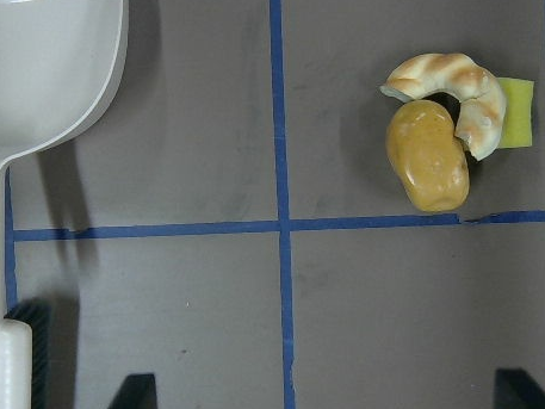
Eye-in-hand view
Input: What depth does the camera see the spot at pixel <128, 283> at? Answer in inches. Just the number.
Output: 19.5
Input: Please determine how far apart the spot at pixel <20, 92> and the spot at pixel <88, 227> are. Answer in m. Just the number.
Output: 0.131
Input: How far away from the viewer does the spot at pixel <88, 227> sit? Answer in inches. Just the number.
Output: 19.4
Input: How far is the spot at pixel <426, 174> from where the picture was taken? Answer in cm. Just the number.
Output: 42.9
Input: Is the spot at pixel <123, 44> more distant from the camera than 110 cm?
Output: No
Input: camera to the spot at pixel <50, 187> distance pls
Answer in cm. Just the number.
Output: 49.2
